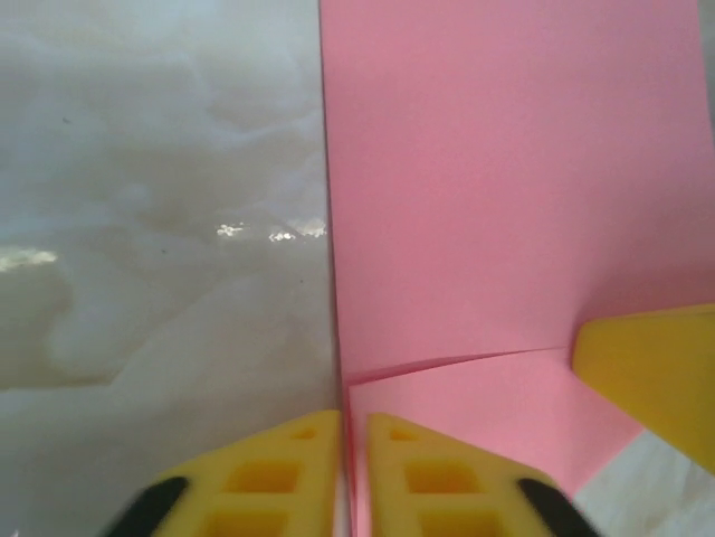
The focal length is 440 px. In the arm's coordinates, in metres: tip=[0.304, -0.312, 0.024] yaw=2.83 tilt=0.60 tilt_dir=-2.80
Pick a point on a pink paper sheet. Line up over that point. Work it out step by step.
Pink paper sheet: pixel (520, 407)
Going straight down, the gripper lands at: (336, 417)
Error right in the picture ≈ 0.057 m
Error up in the picture ≈ -0.008 m, ignoring height (the point only appears above the landing spot because of the viewpoint)
Picture right, in the arm's axes = (cos(yaw), sin(yaw)) = (cos(2.83), sin(2.83)) = (-0.952, 0.307)
Picture up, in the arm's axes = (-sin(yaw), cos(yaw)) = (-0.307, -0.952)
Move = error right × picture right + error up × picture up = 0.057 × (-0.952, 0.307) + (-0.008) × (-0.307, -0.952) = (-0.052, 0.025) m
Goal = tip + move = (0.304, -0.312) + (-0.052, 0.025) = (0.252, -0.287) m
Length of the move = √((-0.052)² + 0.025²) = 0.058 m
Lined up to begin with (within 0.02 m)? 0.058 ≥ 0.02, so no
